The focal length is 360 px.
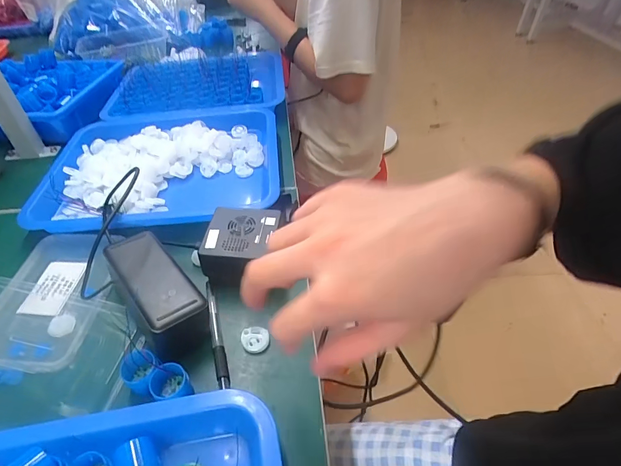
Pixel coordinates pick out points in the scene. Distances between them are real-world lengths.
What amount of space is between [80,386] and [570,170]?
1.424 ft

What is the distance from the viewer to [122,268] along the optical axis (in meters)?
0.335

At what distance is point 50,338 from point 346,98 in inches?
25.83

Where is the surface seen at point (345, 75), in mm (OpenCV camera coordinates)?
(60, -294, 687)

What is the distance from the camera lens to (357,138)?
0.883 m

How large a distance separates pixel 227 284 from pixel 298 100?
64.9 centimetres

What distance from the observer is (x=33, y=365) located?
31.0 cm

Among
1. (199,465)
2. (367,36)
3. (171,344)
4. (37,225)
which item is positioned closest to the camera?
(199,465)

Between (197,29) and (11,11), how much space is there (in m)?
0.660

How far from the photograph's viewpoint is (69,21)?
81.4cm

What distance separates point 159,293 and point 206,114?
0.382 m

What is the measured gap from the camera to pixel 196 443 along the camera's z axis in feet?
0.883

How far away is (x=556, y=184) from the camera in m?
0.289

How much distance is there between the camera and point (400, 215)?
6.97 inches

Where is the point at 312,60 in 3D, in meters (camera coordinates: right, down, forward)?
(-0.001, -0.373, 0.787)

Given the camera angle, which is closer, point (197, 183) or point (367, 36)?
point (197, 183)

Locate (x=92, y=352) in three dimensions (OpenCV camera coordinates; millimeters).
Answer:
(-204, 111, 318)

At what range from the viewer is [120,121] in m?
0.589

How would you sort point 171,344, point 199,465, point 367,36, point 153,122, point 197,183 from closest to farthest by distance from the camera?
point 199,465
point 171,344
point 197,183
point 153,122
point 367,36

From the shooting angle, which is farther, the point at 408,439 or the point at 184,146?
the point at 184,146

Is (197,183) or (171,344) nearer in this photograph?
(171,344)

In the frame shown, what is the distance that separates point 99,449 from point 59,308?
0.547 feet

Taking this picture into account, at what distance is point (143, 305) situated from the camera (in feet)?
0.997
